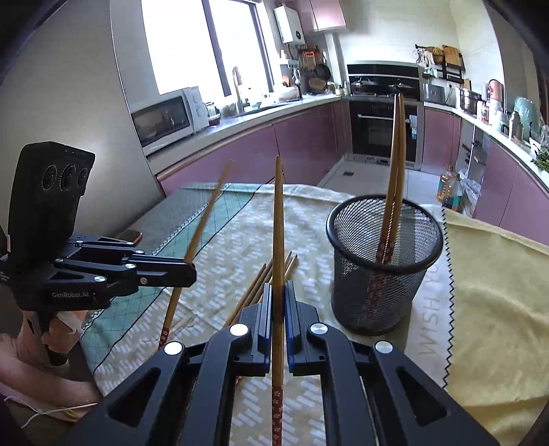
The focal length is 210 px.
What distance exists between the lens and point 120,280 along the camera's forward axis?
10.2 cm

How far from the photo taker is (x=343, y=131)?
2.024 m

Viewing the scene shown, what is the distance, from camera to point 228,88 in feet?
4.713

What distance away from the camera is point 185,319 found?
21.3cm

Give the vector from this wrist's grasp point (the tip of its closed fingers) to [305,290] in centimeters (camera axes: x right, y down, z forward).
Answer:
(3.0, 1.9, 8.8)

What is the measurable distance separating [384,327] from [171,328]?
8.72 inches

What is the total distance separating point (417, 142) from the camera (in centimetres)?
164.3

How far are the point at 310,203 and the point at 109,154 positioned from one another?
49.4 cm

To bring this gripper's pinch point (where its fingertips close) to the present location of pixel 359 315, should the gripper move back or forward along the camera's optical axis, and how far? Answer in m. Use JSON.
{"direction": "forward", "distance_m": 0.025}

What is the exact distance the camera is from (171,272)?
0.430 ft

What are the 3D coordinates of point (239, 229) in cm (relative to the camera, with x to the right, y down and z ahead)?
(-5.7, -1.3, 32.6)

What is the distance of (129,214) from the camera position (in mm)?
461

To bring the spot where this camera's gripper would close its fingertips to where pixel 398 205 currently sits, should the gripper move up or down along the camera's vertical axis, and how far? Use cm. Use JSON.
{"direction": "up", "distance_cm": 6.2}

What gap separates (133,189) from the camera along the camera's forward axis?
0.457 m

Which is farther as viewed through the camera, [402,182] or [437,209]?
[437,209]

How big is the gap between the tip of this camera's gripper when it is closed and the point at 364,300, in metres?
0.063

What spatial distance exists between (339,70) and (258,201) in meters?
2.647

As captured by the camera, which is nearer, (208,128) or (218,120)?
(208,128)

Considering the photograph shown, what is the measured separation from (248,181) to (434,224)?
3.047 feet

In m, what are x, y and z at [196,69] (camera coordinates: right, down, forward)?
(-0.612, -1.289, 1.144)

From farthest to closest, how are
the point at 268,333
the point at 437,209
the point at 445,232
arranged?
the point at 437,209 > the point at 445,232 > the point at 268,333

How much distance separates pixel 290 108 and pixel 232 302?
1.275 metres

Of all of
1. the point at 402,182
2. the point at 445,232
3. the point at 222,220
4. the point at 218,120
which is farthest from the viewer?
the point at 218,120

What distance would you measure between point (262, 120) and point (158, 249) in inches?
35.17

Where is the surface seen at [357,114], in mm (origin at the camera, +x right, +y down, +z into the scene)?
(865, -1298, 1832)

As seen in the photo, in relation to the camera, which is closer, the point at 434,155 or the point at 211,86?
the point at 211,86

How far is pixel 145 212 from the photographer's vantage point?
0.504 metres
